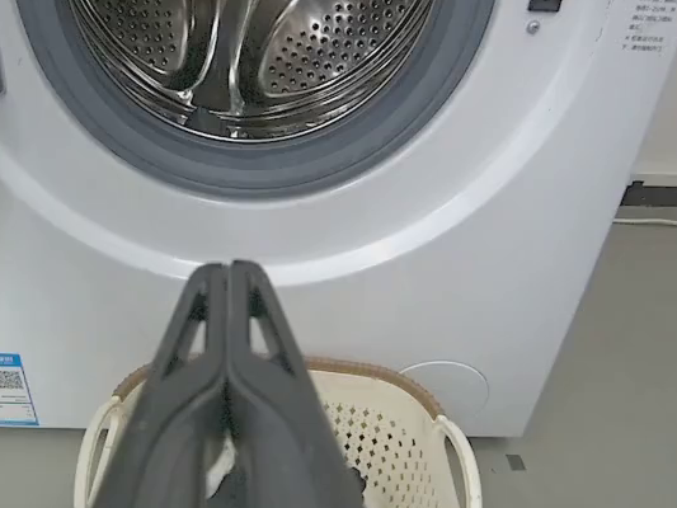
Does the camera see the spot at x=626, y=405 at a greater distance than the spot at x=20, y=201? True or false?
True
The spot at x=656, y=264 is less than 20 inches from camera, true? True or false?
False
Please estimate how far the spot at x=126, y=139 lies from the spot at x=656, y=264. (Unit: inches) Use a full sentence.
The real-world distance between the spot at x=126, y=139 and the spot at x=656, y=264 is approximately 35.3 inches.
Quick one: depth of the spot at x=64, y=294? (Unit: inches) Use a full sentence.
In camera coordinates, the spot at x=64, y=294 has a depth of 21.1 inches.
How far away does the spot at x=126, y=139 sit from the point where this was shot? (Unit: inches) Use a full sentence.
The spot at x=126, y=139 has a depth from the camera of 18.9 inches.
Can you measure the spot at x=28, y=287 to the spot at x=64, y=216? (Unit: inches) Use a full sentence.
The distance separating the spot at x=28, y=287 and the spot at x=64, y=216 is roughly 3.2 inches.
Please report the distance between the lens and the spot at x=28, y=287. (Unit: inches) Use a full sentence.
The camera is separated from the spot at x=28, y=287 by 20.7 inches.
